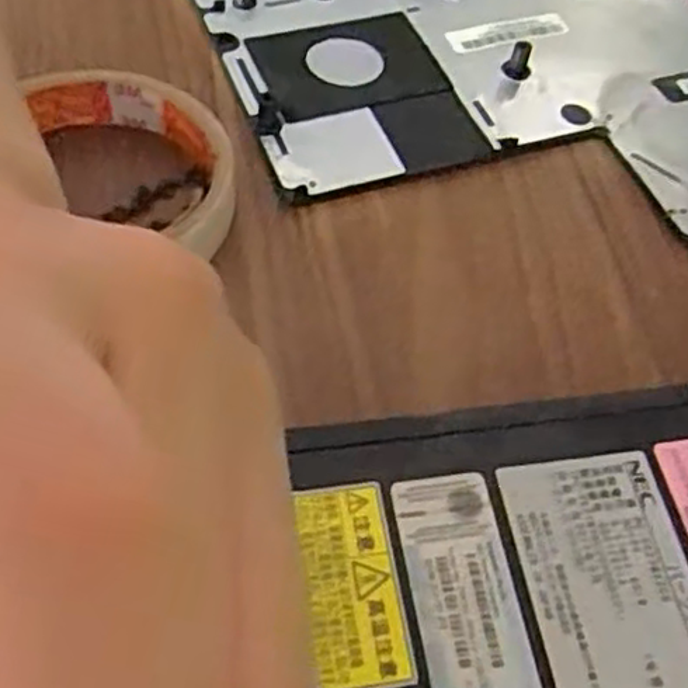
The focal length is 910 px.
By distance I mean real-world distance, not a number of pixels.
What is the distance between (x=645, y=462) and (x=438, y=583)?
0.06 meters

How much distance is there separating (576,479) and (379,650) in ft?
0.21

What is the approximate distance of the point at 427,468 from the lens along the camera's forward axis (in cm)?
22.5

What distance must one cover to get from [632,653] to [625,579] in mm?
16

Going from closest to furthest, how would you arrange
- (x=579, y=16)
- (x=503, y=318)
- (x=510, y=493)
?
1. (x=510, y=493)
2. (x=503, y=318)
3. (x=579, y=16)

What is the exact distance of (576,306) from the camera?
310mm

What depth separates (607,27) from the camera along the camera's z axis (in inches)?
14.87

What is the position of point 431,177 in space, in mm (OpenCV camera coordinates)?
(32, -60, 323)

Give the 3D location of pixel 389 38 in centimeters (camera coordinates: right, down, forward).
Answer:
(1.9, -12.5, 36.3)

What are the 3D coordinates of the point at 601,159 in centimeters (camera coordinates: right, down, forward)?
(9.8, -7.0, 33.8)

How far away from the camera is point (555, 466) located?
8.96 inches

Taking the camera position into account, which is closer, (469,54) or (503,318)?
(503,318)

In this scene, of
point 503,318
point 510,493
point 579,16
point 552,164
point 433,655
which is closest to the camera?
point 433,655

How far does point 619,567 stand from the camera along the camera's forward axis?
8.50 inches

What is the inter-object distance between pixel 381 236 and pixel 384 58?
3.53 inches

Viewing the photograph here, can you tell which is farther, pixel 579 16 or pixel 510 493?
pixel 579 16

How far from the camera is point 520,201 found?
12.65 inches

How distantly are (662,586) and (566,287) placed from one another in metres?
0.12

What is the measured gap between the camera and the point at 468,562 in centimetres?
21.3

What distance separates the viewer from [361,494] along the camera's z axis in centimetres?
21.9

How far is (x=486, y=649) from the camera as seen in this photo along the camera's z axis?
0.667ft

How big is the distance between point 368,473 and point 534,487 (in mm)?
40

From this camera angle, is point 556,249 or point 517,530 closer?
point 517,530
